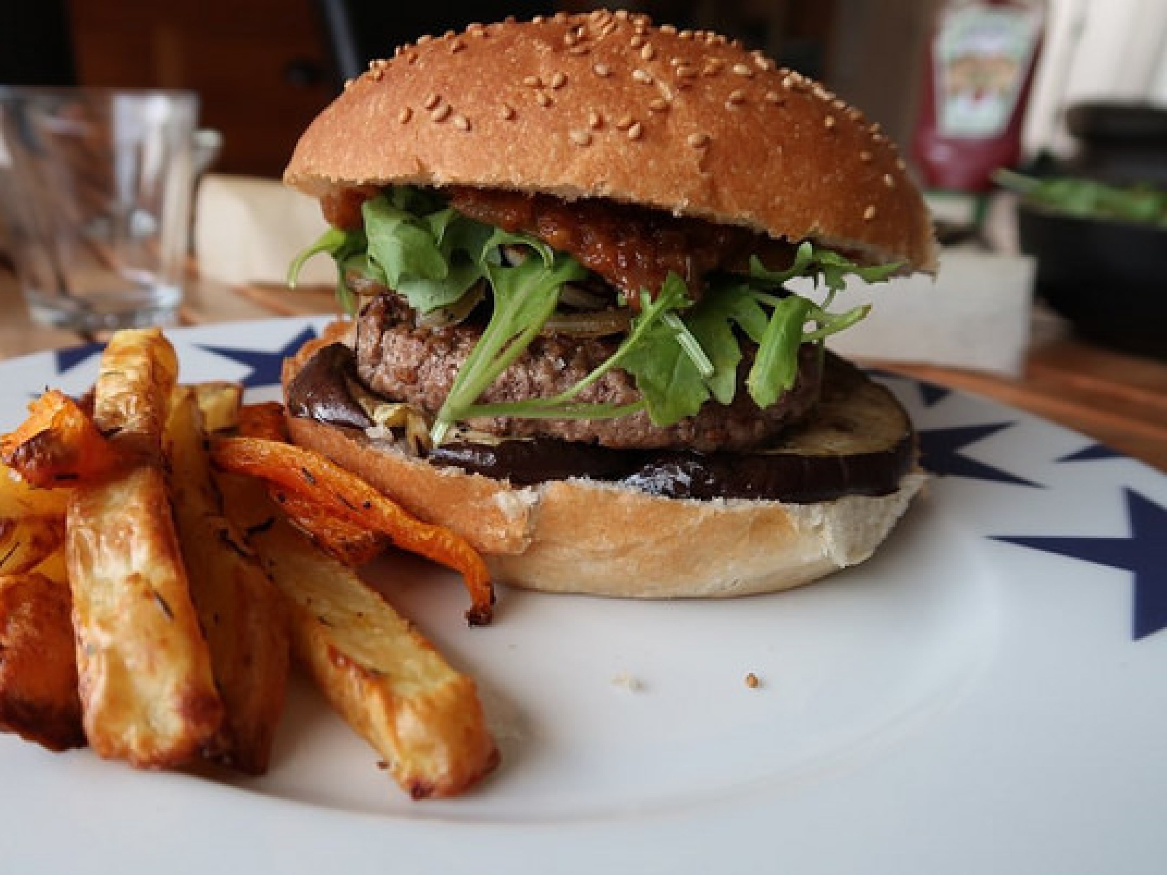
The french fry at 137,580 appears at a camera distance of 17.7 cm.
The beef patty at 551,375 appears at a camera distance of 24.0 cm.
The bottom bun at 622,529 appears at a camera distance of 23.3 cm.
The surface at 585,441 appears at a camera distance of 24.0 cm.
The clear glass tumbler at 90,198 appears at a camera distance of 40.4 cm.
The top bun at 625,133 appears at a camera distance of 22.2 cm.
